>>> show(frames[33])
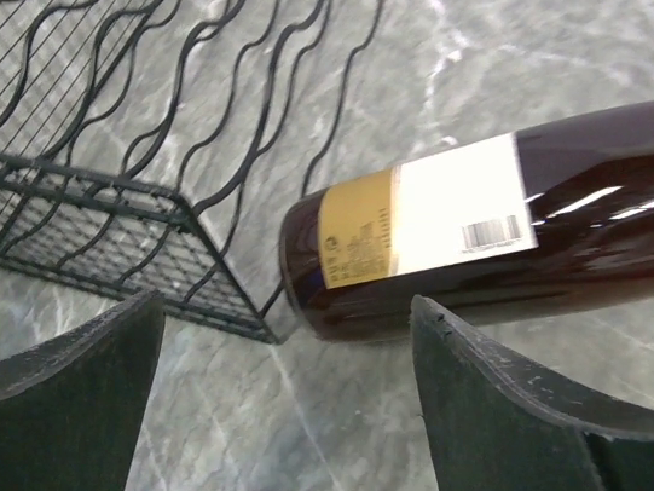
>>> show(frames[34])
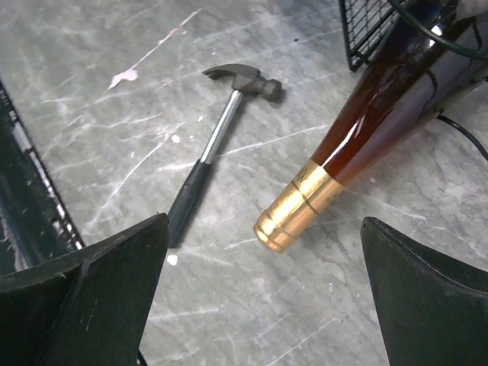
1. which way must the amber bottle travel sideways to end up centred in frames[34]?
left
